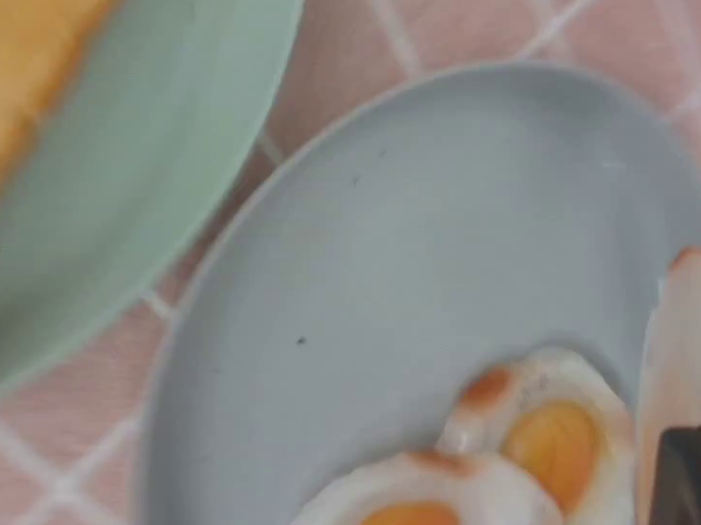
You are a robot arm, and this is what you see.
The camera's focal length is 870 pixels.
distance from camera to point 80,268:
16.9 cm
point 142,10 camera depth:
16.8 cm
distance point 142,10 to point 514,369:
13.7 cm
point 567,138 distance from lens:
22.9 cm
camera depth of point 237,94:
17.5 cm
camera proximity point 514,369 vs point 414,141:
point 414,141
